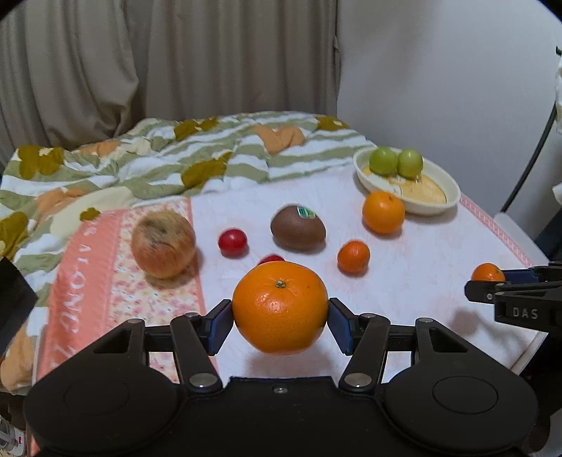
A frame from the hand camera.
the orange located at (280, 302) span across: 5.2cm.
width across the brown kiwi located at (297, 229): 6.3cm.
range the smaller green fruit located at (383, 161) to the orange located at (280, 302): 38.5cm.
